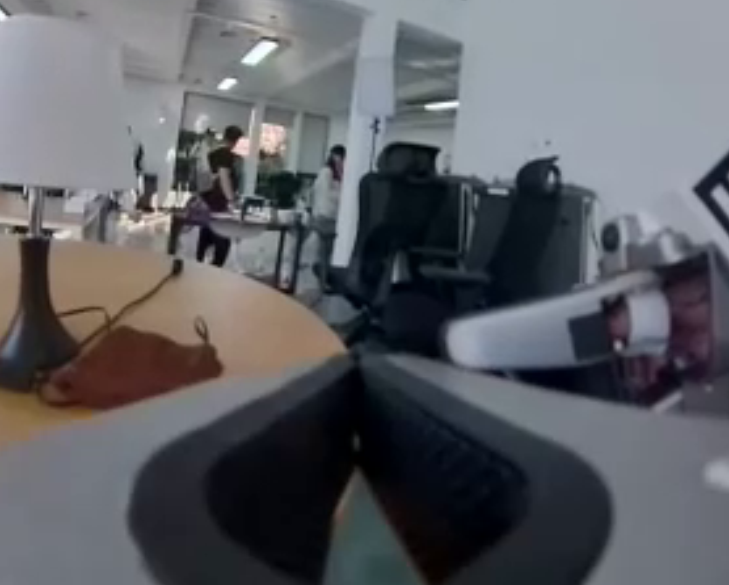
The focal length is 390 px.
how far away is the lamp seen at (40, 182) from the camera in this shot
(Use 'null' if it's out of view.)
=> 0.26m
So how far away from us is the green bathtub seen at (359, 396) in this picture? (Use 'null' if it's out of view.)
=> null
